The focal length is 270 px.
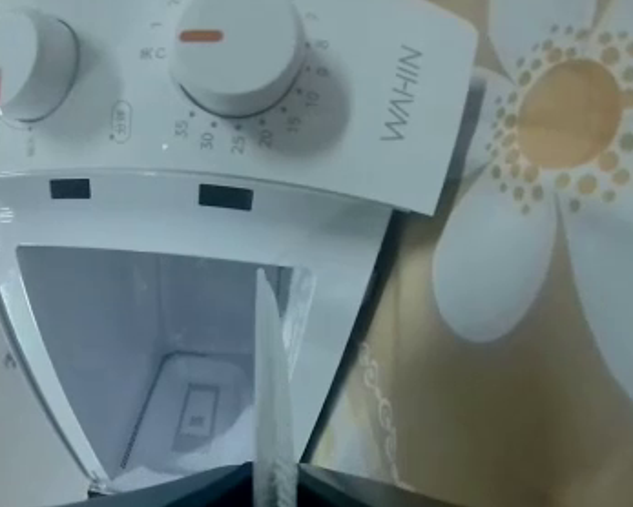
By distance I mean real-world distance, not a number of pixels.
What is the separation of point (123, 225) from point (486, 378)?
0.541ft

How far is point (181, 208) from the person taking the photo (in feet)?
0.392

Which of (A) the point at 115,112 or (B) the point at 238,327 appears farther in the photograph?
(B) the point at 238,327

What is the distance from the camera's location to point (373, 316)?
0.572 ft

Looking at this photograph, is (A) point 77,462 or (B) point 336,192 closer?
(B) point 336,192

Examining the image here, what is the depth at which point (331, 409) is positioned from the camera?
201 millimetres

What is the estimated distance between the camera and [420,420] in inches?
4.29

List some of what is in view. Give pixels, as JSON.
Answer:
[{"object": "plate", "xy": [270, 475]}]

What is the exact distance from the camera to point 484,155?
0.107 metres

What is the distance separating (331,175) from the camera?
98mm

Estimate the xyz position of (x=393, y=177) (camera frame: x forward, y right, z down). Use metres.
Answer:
(0.102, 0.027, -0.028)

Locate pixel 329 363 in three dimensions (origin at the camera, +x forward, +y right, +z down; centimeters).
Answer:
(16.7, 0.9, 6.9)

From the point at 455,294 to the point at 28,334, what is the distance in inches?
9.57

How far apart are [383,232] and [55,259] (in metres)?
0.205

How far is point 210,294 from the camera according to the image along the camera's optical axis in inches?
15.84

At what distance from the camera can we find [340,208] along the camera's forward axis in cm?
13.4

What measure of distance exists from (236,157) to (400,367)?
123 mm

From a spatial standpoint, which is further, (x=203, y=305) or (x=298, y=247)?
(x=203, y=305)
